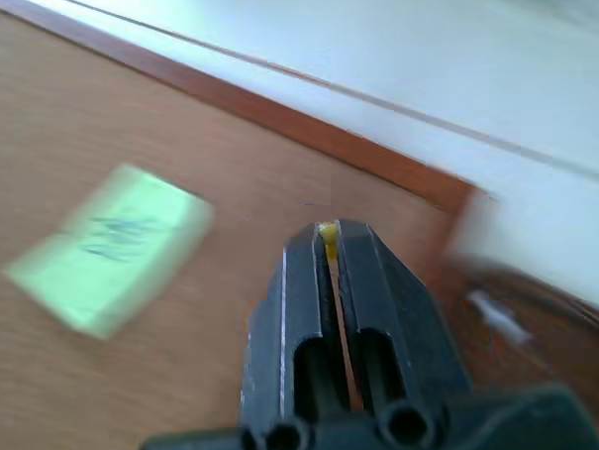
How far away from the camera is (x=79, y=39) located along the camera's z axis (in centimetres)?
26.4

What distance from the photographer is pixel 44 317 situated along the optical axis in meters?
0.169

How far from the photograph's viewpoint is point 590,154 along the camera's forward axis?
19.0 centimetres

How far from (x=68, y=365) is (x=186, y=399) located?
0.175 ft

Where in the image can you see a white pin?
(492, 315)

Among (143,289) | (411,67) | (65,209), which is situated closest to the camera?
(143,289)

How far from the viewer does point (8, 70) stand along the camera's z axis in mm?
254

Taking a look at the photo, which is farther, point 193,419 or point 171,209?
point 171,209

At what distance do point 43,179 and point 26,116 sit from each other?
5.7 centimetres

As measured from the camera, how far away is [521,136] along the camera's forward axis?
0.651ft

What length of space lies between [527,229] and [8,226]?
24.8 cm

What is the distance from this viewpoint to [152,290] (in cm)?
17.1

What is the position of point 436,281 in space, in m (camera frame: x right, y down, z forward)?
(0.056, 0.023, 0.160)

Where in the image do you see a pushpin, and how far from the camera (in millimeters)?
[329, 234], 95 millimeters

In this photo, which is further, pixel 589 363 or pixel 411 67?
pixel 411 67

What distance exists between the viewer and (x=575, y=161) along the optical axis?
0.620 ft

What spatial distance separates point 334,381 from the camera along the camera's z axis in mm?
61

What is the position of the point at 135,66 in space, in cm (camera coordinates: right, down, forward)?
(-10.5, -10.1, 24.5)
